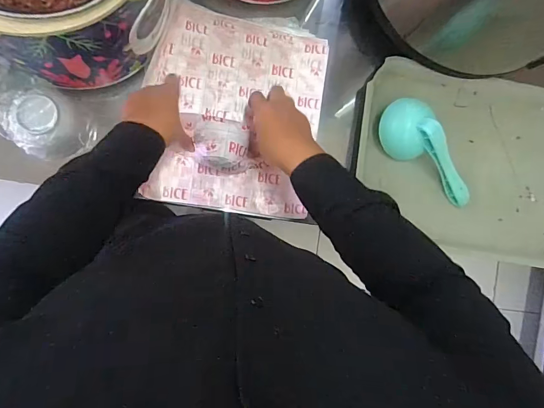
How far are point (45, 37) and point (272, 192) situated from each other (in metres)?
0.345

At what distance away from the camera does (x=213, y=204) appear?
0.562m

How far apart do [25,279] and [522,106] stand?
75.7cm

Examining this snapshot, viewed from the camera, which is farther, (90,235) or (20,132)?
(20,132)

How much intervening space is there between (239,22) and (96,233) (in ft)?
1.279

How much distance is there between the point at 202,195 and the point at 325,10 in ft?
1.184

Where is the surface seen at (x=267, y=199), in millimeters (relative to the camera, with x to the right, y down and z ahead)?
(-7, -6, 575)

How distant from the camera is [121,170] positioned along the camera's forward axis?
419 millimetres

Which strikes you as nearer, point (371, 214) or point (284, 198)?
point (371, 214)

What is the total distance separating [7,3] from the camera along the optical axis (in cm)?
35.9

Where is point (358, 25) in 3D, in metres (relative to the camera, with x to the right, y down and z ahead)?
(0.146, -0.304, 0.640)

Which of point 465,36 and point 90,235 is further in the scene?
point 465,36

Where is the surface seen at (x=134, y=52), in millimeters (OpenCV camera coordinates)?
(-177, -195, 473)

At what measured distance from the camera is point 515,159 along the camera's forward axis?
661mm

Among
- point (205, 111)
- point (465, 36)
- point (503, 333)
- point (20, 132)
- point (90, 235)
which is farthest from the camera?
point (465, 36)

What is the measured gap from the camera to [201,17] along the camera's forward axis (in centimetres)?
56.3

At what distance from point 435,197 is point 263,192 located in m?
0.284

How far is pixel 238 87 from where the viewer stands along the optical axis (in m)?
0.573

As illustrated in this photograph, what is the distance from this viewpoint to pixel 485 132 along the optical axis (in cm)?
64.8

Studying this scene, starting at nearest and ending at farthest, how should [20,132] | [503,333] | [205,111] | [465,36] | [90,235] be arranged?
[503,333], [90,235], [20,132], [205,111], [465,36]

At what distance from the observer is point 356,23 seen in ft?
2.101

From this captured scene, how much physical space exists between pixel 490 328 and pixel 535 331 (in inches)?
58.69

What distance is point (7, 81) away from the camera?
0.480 meters
